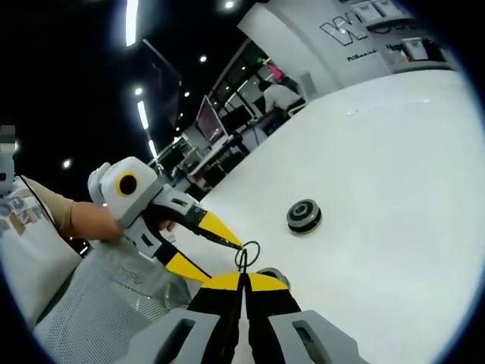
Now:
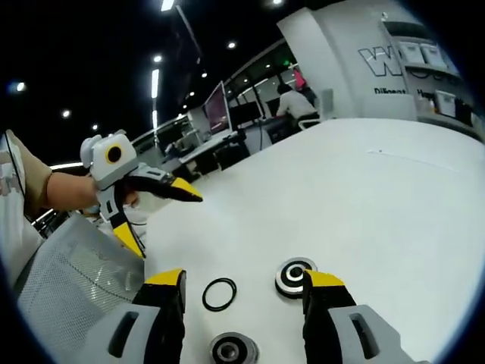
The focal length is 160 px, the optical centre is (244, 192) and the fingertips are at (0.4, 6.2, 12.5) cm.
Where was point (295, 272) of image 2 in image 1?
[300, 209]
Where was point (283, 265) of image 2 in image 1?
[290, 210]
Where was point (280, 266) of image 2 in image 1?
[289, 211]
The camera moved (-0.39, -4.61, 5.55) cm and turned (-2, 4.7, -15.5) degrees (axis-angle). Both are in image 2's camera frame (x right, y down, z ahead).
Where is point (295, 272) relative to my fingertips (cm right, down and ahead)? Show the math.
Same point in image 1: (300, 209)
Lens distortion: too large to triangulate
Depth ~ 13.4 cm
Right of the camera ~ 4.8 cm
Down from the camera ~ 7.7 cm
From the fingertips = (right, down, depth) - fingertips = (4.8, 7.7, 13.4) - (0.4, 6.2, 12.5) = (4.4, 1.5, 0.9) cm
Would closing now pinch that exact spot? maybe
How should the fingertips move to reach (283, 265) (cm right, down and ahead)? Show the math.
Same point in image 1: (290, 210)
Lens distortion: too large to triangulate
Depth ~ 14.8 cm
Right of the camera ~ 3.9 cm
Down from the camera ~ 7.5 cm
From the fingertips = (right, down, depth) - fingertips = (3.9, 7.5, 14.8) - (0.4, 6.2, 12.5) = (3.5, 1.3, 2.3) cm
Would closing now pinch that exact spot? no
